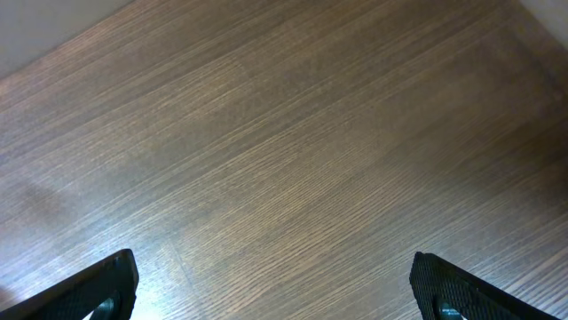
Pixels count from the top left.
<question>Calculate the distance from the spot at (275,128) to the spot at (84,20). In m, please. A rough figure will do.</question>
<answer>I'd say 0.28m.</answer>
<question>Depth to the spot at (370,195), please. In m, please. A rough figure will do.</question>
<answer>The depth is 0.30m.</answer>
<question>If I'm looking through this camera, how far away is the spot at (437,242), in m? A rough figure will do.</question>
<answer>The camera is 0.29m from the spot at (437,242).</answer>
